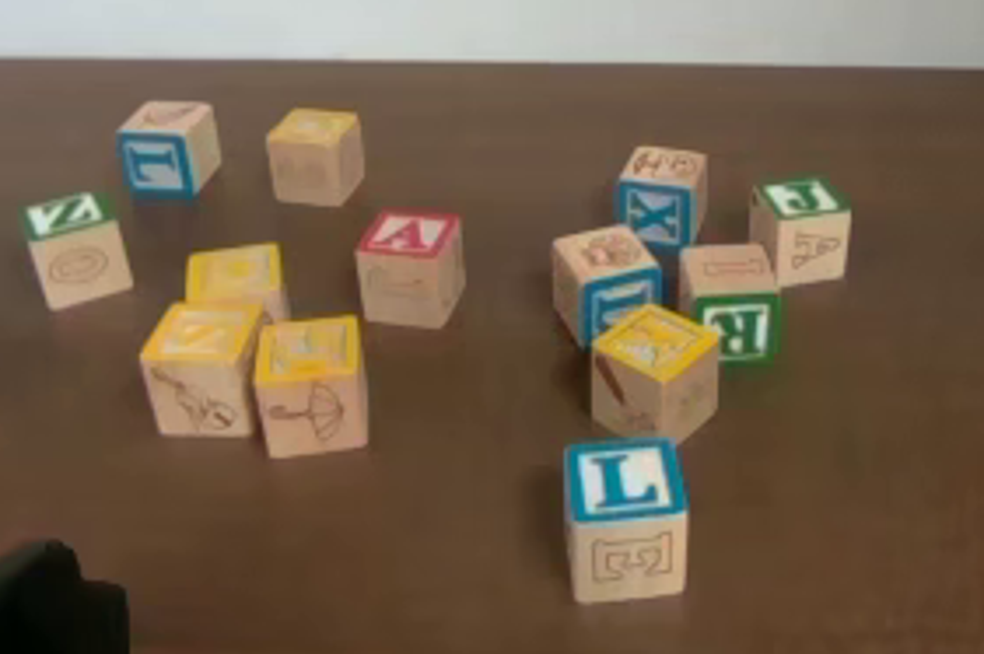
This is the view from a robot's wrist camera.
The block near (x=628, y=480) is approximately 31 millimetres in width.
